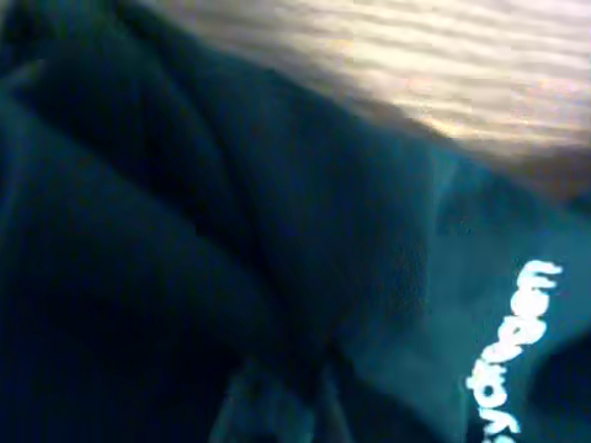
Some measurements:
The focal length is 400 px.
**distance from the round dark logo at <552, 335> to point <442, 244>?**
I don't see the round dark logo anywhere in the frame.

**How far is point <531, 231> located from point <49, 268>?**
13.9 centimeters

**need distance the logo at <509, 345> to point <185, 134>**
Close to 12.4 centimeters.

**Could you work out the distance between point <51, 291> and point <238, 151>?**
I'd say 5.4 centimeters.

